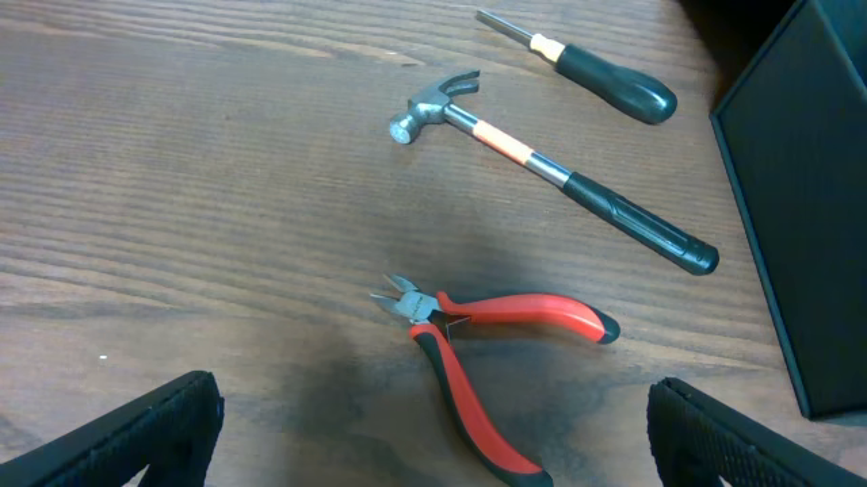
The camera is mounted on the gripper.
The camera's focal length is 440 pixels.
Would a person facing the camera need to reach to their left to get the screwdriver seen at x=633, y=92?
=> yes
On which side should I place a label so it sits over the screwdriver seen at x=633, y=92, right or left?
=> right
